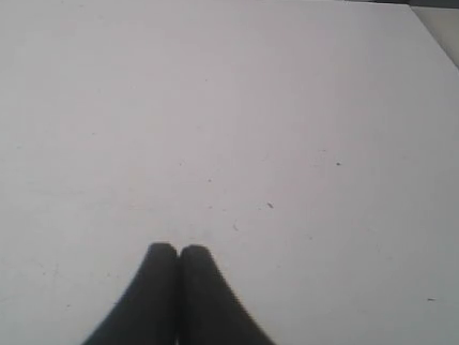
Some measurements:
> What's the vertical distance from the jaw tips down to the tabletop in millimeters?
160 mm
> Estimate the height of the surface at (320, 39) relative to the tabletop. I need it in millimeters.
0 mm
